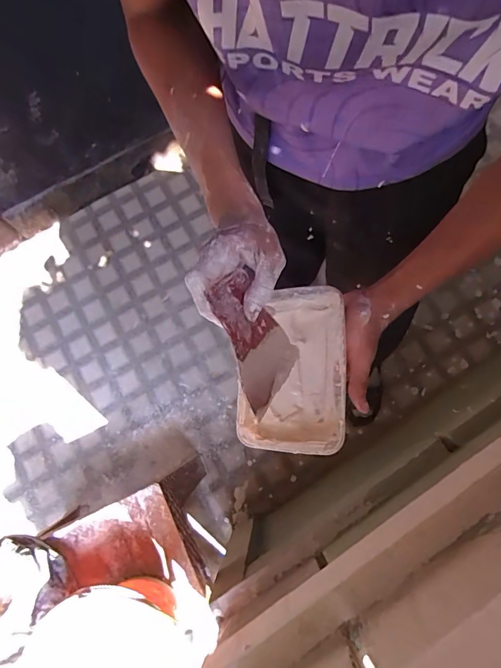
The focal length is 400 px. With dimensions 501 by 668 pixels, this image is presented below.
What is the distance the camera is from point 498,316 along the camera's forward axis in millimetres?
1359

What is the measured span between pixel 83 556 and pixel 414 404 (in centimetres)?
101.6

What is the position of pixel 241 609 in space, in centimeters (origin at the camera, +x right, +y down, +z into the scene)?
(-1.7, 49.0, 71.6)

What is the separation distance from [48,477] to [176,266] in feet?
2.769

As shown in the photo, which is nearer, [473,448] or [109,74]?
[473,448]

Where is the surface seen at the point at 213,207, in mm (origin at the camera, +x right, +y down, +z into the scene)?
(-37, -127, 403)

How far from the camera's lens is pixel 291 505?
4.128 feet

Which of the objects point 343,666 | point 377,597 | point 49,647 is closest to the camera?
point 343,666

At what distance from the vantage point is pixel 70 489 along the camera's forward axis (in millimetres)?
1333

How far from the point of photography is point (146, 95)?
1378 millimetres

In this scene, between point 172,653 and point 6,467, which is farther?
point 6,467

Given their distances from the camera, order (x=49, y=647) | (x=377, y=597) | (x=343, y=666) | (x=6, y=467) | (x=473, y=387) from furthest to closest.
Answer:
(x=6, y=467) → (x=473, y=387) → (x=49, y=647) → (x=377, y=597) → (x=343, y=666)

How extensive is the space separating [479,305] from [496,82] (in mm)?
1241

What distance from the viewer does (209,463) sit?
1.322 m

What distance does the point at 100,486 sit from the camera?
131.3 cm

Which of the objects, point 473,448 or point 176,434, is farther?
point 176,434

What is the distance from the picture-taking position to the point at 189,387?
4.559 feet

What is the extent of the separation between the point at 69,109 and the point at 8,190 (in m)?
0.335

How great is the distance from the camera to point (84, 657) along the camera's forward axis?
69.1 cm

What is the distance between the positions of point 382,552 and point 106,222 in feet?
4.737

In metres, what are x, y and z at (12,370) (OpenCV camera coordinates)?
(-0.859, 0.132, 1.454)

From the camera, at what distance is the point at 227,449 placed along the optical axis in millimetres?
1334

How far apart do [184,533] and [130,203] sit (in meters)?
1.188
